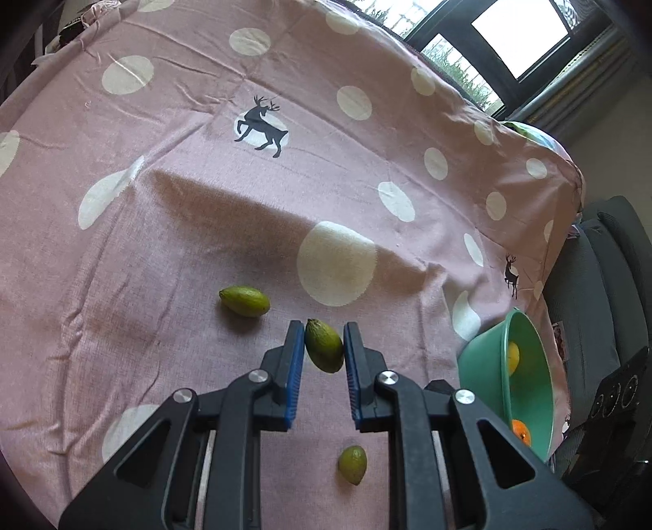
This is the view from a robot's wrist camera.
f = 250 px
**The pink dotted cloth @ (204, 196) is how far from the camera? Answer in a sentence.**
The distance between the lens and the pink dotted cloth @ (204, 196) is 0.149m.

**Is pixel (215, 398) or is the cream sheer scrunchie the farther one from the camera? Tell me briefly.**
I can't spot any cream sheer scrunchie.

**From the camera's point of view, is the green bowl more than 0.5m away?**
no

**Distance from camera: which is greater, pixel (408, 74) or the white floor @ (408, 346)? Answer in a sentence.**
I'd need a view that shows the white floor, and this one doesn't.

